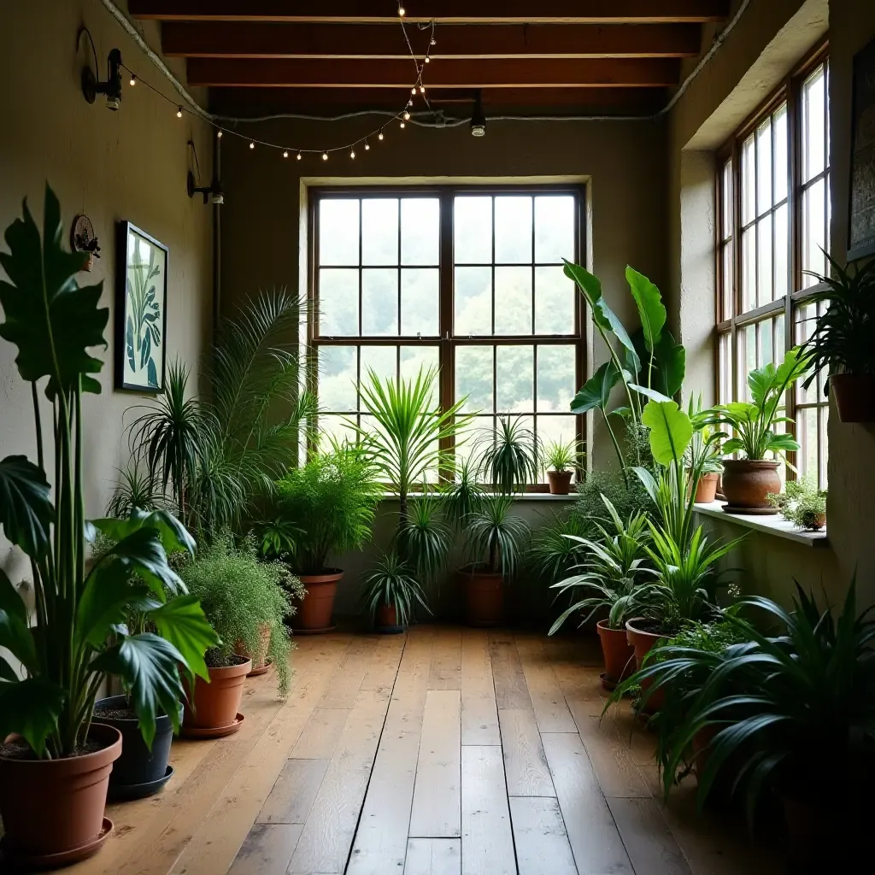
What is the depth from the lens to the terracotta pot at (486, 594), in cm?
546.5
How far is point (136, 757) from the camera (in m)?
2.924
